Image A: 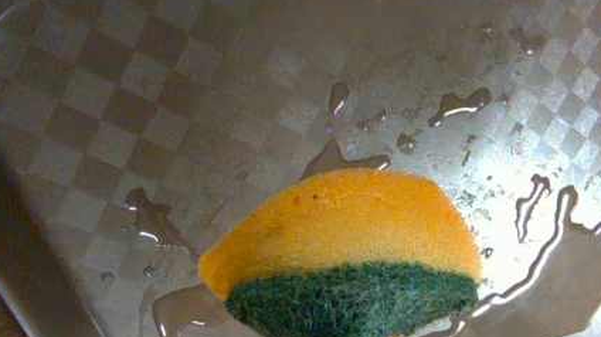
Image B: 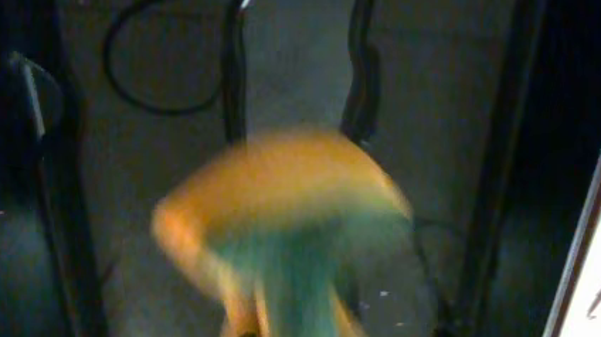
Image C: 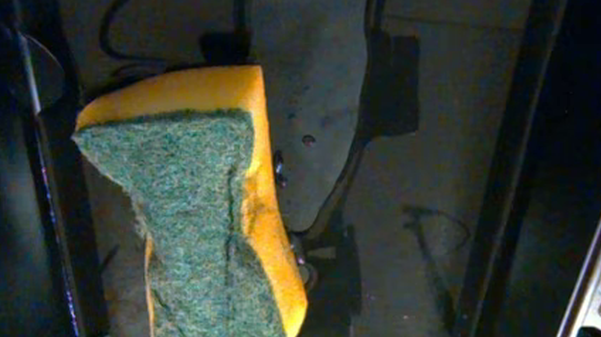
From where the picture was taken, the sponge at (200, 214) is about 14 cm away.
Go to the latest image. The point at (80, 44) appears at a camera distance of 15 cm.
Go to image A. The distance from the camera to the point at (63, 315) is 17 cm.
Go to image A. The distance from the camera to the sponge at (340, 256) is 7 cm.
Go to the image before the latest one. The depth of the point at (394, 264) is 19 cm.
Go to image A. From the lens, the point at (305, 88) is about 17 cm away.
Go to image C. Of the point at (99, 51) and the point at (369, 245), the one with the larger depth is the point at (369, 245).
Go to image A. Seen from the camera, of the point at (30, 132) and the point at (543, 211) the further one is the point at (543, 211).
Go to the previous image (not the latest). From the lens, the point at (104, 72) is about 16 cm away.
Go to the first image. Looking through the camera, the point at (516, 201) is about 21 cm away.
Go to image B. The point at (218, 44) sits 16 cm from the camera.
